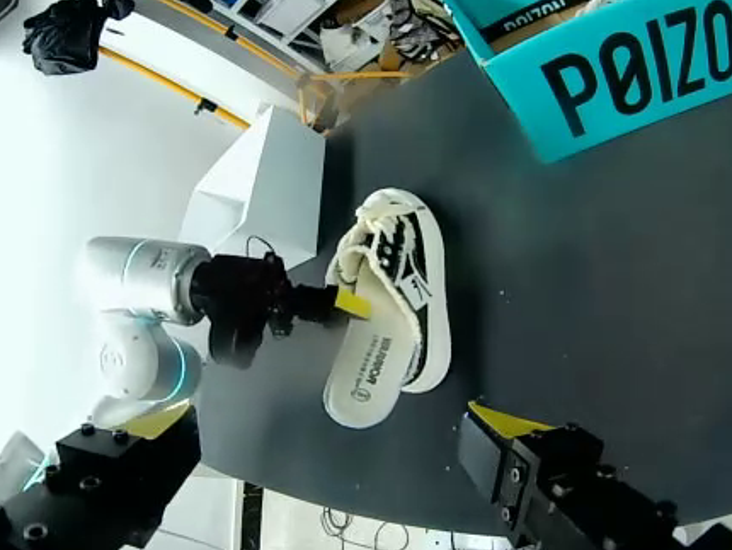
From this vantage point, how far off is the point at (598, 87)?
Roughly 0.247 m
What's the distance to the point at (240, 336) from the camera position?
Roughly 0.324 m
So is the point at (349, 435) further from the camera than 0.7 m, would you say? True or false?
False
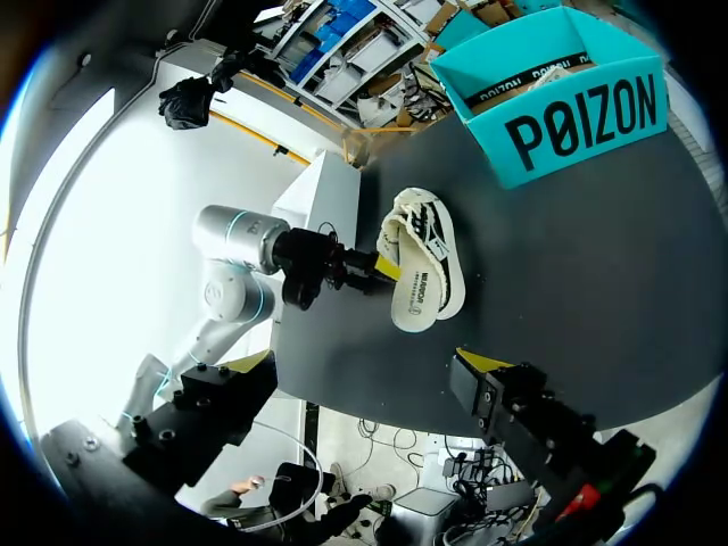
From this vantage point, how far off is the point at (499, 332)?
Roughly 0.281 m
What's the distance to the point at (286, 282) from the camera position?
Roughly 0.327 m
So is the point at (300, 366) further from the camera than 0.87 m, would you say? True or false?
False
